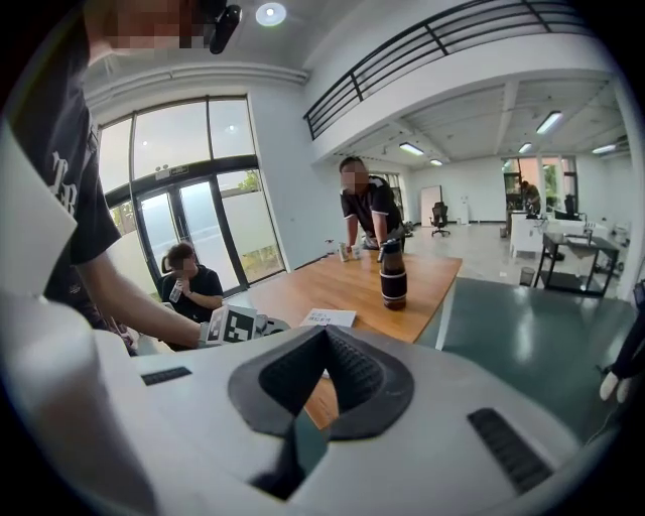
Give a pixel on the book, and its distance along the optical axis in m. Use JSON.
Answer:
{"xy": [328, 318], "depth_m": 0.539}

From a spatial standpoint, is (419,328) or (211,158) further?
(211,158)

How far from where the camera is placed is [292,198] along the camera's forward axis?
3.164m

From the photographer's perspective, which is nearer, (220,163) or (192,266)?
(192,266)

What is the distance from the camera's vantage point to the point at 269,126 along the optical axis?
2.656 metres

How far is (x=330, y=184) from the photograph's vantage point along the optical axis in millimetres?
3668

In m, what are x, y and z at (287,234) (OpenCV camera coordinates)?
(-0.795, -0.386, 3.186)

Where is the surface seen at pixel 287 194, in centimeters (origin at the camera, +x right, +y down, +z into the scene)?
(-79.6, -124.8, 309.0)

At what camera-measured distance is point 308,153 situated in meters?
3.247

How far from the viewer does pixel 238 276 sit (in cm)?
288.7

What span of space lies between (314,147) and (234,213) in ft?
7.391

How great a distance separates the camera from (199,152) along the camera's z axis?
84.91 inches

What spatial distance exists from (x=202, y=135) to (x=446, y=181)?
24.391ft

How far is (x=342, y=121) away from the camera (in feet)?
7.254

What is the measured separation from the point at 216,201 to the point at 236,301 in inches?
78.30

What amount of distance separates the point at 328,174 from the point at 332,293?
3598 millimetres

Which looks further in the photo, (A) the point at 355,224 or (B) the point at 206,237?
(B) the point at 206,237

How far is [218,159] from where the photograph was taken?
7.846 ft
